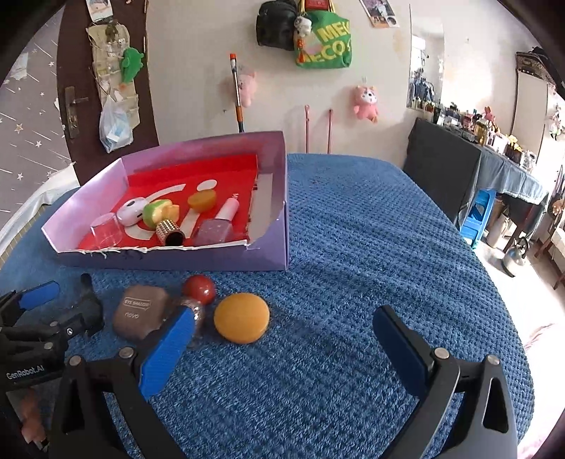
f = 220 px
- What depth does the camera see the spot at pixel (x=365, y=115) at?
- 1081 mm
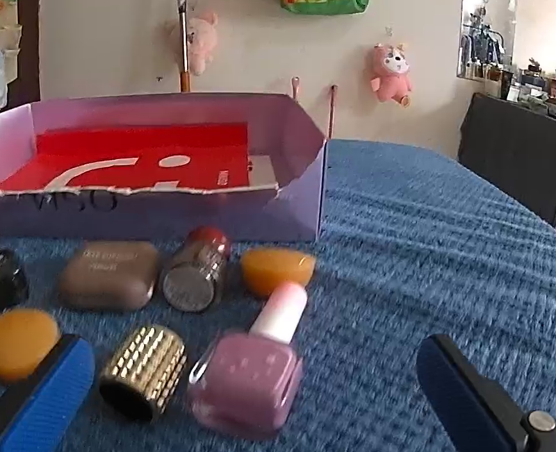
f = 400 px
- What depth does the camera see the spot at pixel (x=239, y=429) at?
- 124 mm
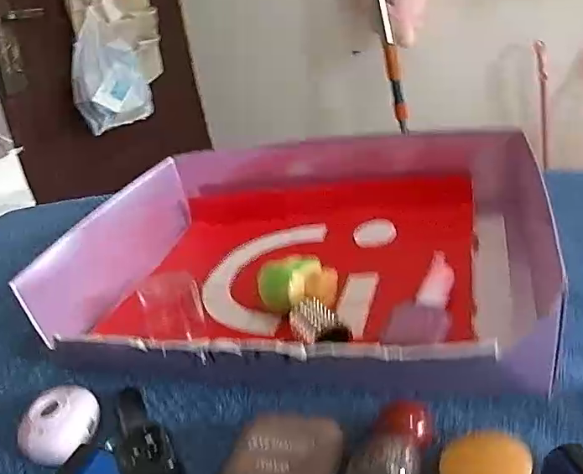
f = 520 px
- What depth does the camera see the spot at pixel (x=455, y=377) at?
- 222 mm
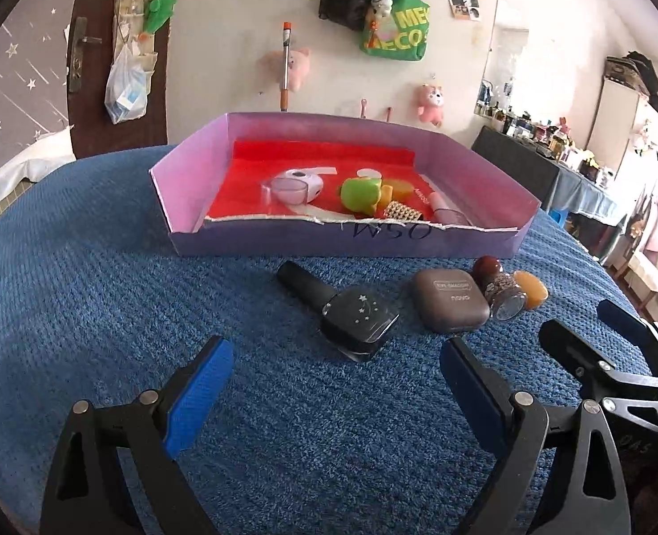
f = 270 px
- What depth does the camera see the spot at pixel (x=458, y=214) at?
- 245 mm
